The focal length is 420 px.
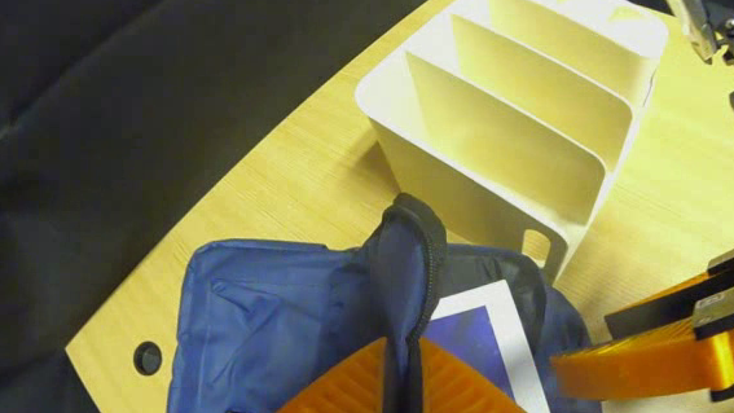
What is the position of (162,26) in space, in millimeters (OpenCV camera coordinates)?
(-213, -203, 349)

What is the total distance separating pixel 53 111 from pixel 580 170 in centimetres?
50.9

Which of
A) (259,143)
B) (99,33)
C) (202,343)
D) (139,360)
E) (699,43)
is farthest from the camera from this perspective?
(259,143)

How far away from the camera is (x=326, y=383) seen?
0.113m

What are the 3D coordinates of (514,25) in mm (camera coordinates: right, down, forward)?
(185, -258, 451)

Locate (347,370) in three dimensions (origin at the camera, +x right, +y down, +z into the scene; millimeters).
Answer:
(-7, 59, 122)

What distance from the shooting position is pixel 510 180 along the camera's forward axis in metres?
0.461

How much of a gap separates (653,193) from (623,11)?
0.262 m

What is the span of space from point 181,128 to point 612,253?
21.00 inches

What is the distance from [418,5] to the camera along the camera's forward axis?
72.5 cm

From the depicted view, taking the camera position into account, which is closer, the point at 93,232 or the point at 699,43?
the point at 699,43

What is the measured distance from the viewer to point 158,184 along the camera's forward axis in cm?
50.0

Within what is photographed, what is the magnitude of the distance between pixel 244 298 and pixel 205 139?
26.0 cm

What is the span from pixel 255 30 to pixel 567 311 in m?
0.495

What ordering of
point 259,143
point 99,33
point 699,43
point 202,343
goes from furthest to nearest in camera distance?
1. point 259,143
2. point 202,343
3. point 99,33
4. point 699,43

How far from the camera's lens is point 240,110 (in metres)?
0.543

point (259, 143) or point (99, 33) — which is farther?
point (259, 143)

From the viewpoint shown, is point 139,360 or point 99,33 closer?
point 99,33

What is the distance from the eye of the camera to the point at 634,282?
0.369 meters

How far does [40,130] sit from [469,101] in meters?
0.429

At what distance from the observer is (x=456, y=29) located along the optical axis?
420 mm

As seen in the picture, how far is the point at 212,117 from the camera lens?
1.663 ft

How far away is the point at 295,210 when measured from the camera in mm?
550
